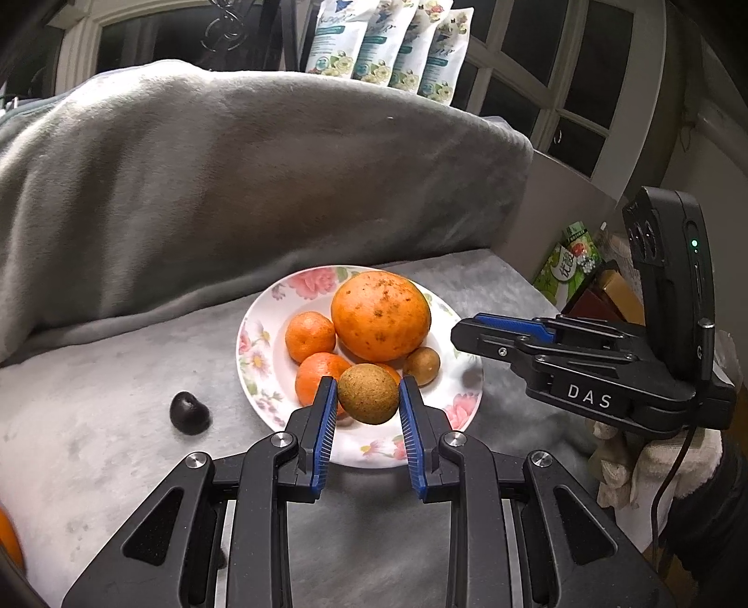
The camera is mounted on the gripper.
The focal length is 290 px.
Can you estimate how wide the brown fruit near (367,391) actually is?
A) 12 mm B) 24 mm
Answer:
B) 24 mm
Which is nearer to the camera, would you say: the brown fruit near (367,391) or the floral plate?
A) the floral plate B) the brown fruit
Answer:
B) the brown fruit
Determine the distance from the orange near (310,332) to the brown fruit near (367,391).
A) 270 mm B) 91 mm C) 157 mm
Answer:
B) 91 mm
